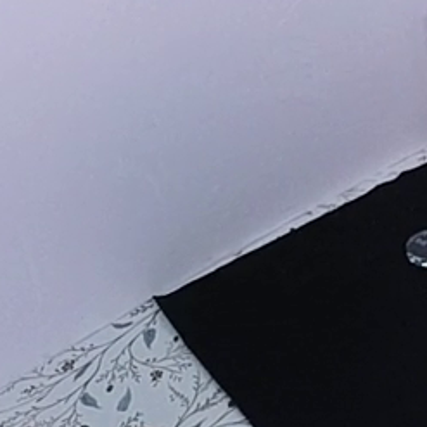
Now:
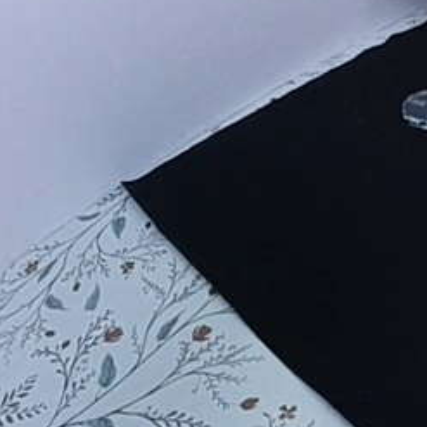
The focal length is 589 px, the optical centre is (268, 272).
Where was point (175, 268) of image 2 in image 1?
[199, 381]
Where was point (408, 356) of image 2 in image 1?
out of view
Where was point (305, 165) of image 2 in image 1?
[317, 295]
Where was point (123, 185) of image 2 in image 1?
[154, 299]
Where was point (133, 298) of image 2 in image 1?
[161, 403]
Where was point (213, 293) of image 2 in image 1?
[231, 405]
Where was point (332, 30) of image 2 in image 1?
[349, 166]
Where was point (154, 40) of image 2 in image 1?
[191, 172]
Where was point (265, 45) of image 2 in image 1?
[288, 179]
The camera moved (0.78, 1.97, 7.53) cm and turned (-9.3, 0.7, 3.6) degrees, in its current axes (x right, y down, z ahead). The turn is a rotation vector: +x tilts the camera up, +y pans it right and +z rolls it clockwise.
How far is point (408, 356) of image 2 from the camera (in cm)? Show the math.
In image 1: out of view, so can't triangulate
Depth ≈ 36.2 cm
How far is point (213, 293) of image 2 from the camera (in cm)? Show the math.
In image 1: (231, 405)
Lens distortion: small
With the camera's turn undone = (231, 405) rotated by (9.3, -0.7, -3.6) degrees = (230, 310)
Parallax in x = 230 − 213 = 17 px
Pixels from centre = 230 − 268 = -38 px
Depth = (focal length × move right − pixels from centre × move ahead) / parallax = (589 × 0.78 − (-38) × 7.53) / 17 = (459.42 − (-286.14)) / 17 = 745.56 / 17 = 43.9 cm
